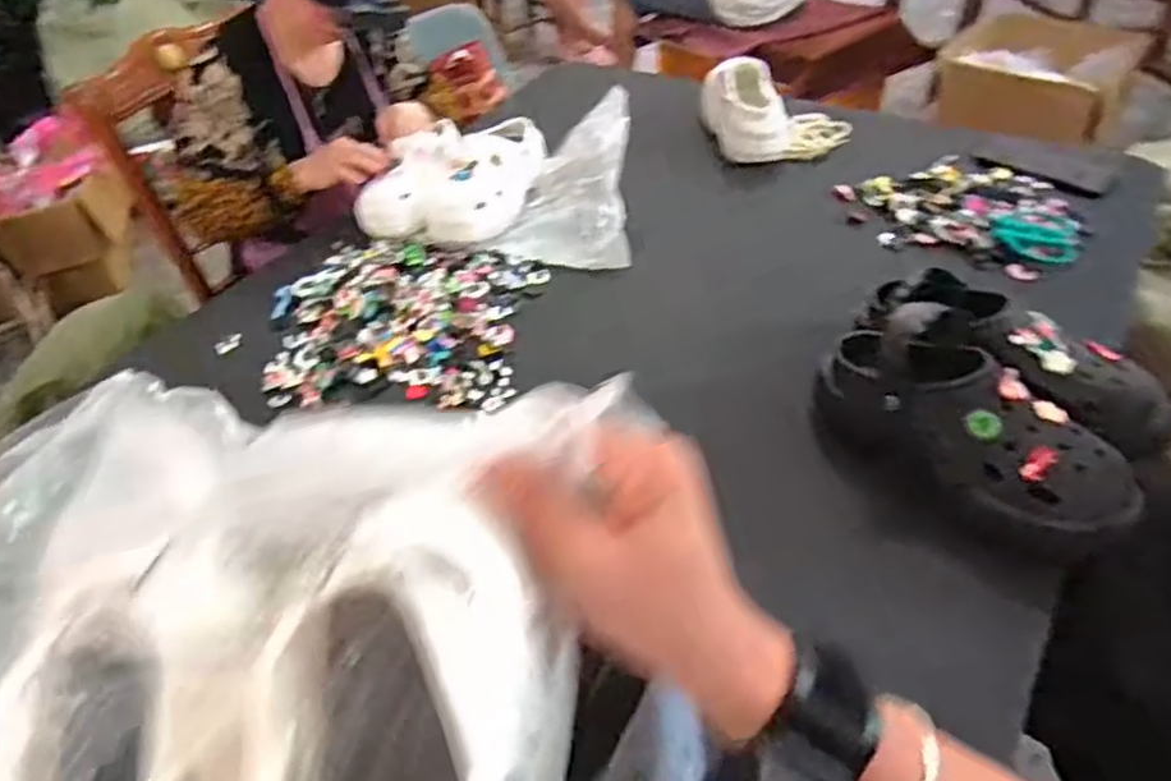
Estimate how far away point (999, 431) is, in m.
0.667
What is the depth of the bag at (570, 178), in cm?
113.7
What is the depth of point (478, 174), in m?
1.127
